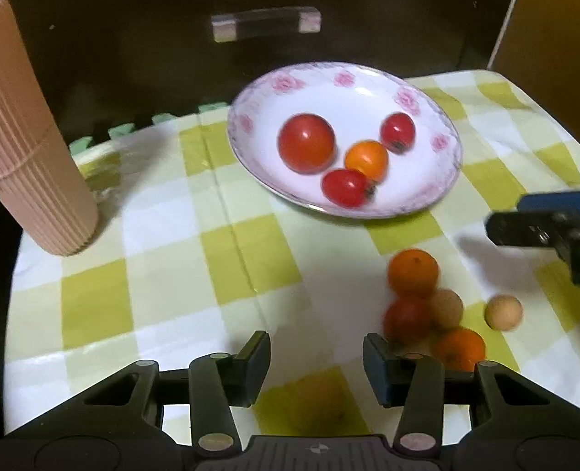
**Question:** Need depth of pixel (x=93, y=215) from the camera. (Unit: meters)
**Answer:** Around 0.228 meters.

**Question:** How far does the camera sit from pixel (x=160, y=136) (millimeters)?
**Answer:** The depth is 291 millimeters.

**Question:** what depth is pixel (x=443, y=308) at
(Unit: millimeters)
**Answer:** 188 millimeters, roughly.

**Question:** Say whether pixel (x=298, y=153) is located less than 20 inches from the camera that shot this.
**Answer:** Yep.

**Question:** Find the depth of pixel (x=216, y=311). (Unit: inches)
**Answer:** Roughly 8.1 inches.

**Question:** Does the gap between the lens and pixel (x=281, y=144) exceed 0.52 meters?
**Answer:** Nope.

